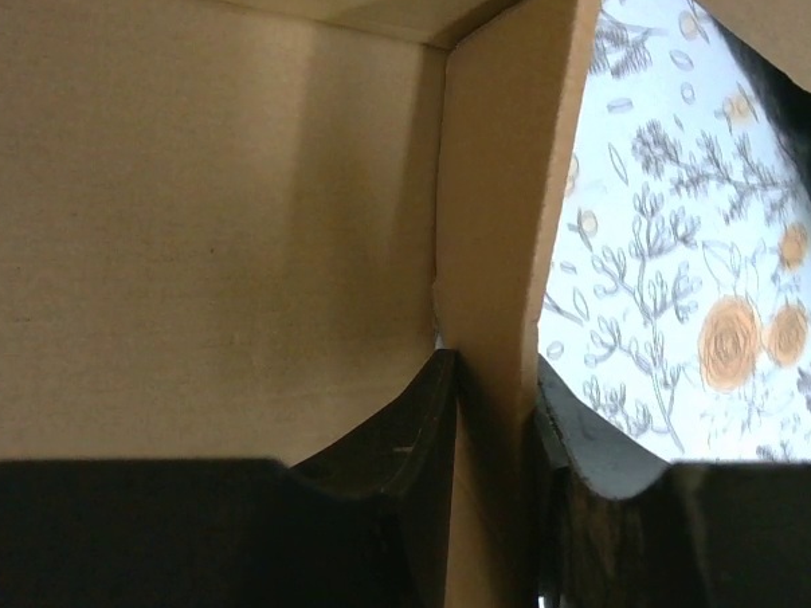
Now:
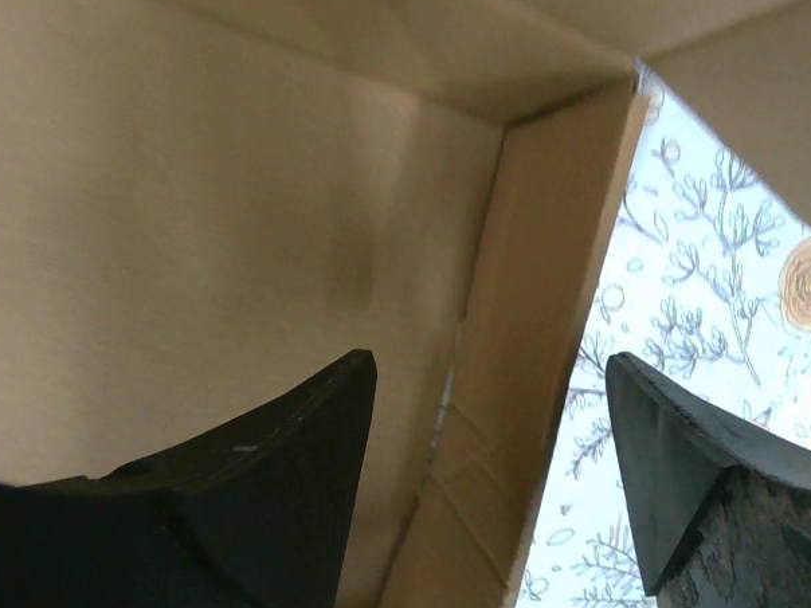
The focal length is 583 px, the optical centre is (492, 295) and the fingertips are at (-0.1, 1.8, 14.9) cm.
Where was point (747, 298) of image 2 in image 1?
[668, 366]
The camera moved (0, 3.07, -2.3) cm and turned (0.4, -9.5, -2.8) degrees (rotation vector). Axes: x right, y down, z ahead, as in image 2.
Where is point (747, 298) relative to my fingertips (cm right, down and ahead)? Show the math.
Same point in image 1: (668, 366)
Lens distortion: small
Without the rotation = (668, 366) rotated by (-0.4, 9.5, 2.8) degrees = (776, 387)
Shift in y = 387 - 298 = 89 px
Pixels from centre = 387 - 295 = 92 px
Depth = (focal length * move down - pixels from centre * move ahead) / shift = (583 * 3.07 - 92 * (-2.3)) / 89 = (1789.81 - (-211.6)) / 89 = 2001.41 / 89 = 22.5 cm
Right of the camera = (x - centre x) * depth / focal length = (747 - 492) * 22.5 / 583 = 9.8 cm
Down from the camera = (y - centre y) * depth / focal length = (298 - 295) * 22.5 / 583 = 0.1 cm
From the fingertips = (right, down, depth) - fingertips = (9.8, 0.1, 22.5) - (-0.1, 1.8, 14.9) = (9.9, -1.7, 7.6) cm
Between the fingers? no
